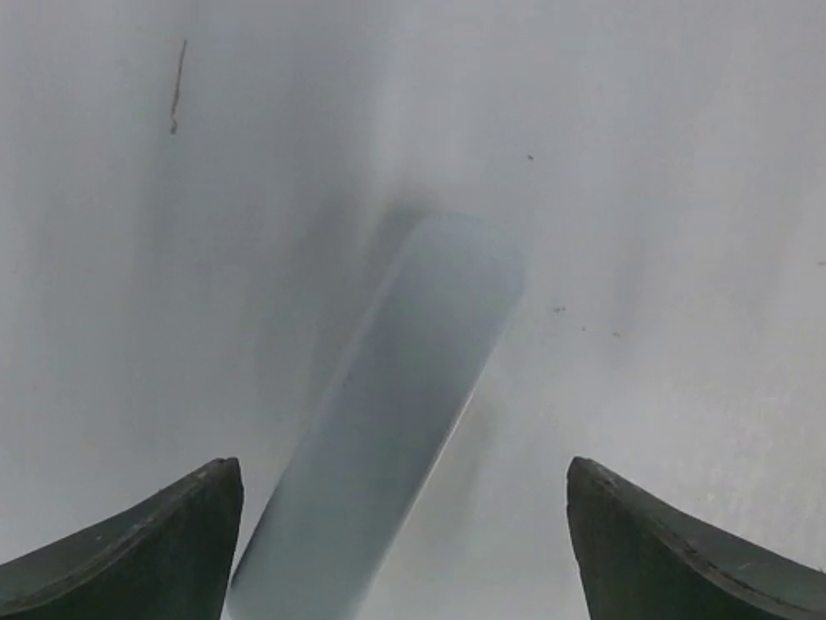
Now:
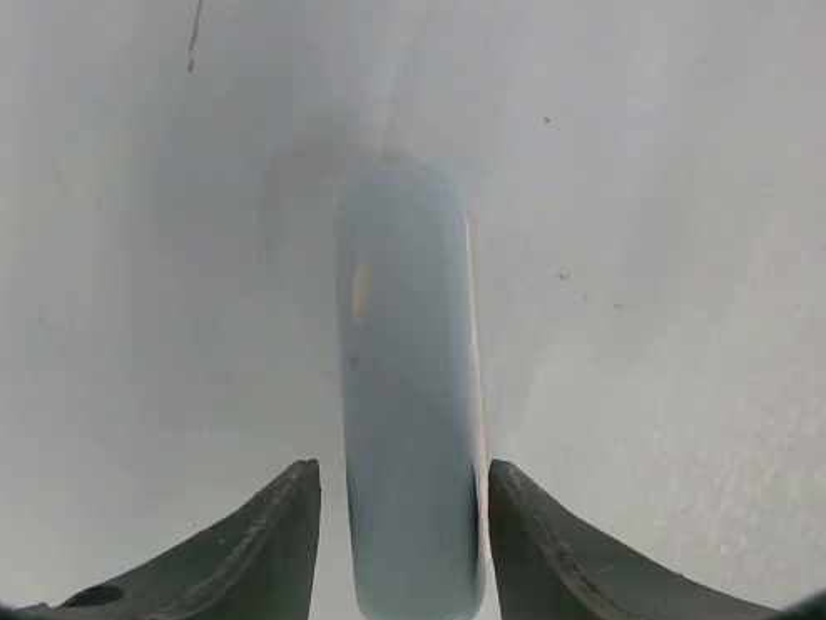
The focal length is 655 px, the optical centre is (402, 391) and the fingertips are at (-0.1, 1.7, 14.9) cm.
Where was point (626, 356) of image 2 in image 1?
[626, 384]
